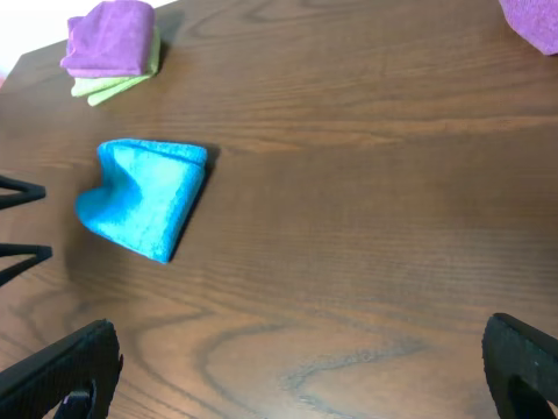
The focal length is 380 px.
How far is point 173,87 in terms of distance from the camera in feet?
1.861

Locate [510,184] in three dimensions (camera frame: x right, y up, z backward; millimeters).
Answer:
(182, 20, -287)

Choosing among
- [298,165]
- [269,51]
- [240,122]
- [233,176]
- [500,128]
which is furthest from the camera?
[269,51]

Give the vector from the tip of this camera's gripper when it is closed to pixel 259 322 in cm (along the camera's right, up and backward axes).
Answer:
(-2.0, -6.7, -24.3)

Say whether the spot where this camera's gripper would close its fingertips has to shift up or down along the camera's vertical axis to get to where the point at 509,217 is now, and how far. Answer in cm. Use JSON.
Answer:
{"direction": "up", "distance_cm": 2.9}

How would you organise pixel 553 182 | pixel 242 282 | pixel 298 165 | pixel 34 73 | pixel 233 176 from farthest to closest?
pixel 34 73
pixel 233 176
pixel 298 165
pixel 242 282
pixel 553 182

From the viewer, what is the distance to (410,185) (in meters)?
0.326

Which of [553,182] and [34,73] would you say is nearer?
[553,182]

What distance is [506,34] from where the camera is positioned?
1.133ft

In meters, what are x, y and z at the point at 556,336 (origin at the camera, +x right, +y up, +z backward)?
(0.179, -0.082, -0.235)

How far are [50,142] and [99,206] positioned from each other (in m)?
0.303

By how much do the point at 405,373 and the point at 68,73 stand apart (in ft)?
2.702

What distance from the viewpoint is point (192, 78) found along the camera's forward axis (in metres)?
0.555

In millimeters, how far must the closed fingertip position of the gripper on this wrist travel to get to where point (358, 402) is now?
215

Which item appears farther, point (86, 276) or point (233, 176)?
point (86, 276)

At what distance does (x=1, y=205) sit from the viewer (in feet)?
1.194

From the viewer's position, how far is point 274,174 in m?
0.404

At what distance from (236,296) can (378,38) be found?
319 millimetres

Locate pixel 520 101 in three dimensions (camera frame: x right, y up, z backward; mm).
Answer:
(206, 92, -312)

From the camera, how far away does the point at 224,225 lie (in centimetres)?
40.7

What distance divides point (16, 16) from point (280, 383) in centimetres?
107.2

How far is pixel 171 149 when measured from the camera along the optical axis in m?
0.451

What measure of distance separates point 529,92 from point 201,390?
0.385 meters

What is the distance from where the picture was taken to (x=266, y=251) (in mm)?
367

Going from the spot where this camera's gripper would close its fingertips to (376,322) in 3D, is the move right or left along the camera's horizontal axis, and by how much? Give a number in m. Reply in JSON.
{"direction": "right", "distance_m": 0.072}

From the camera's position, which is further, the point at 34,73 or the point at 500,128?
the point at 34,73

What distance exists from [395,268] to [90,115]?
1.910 feet
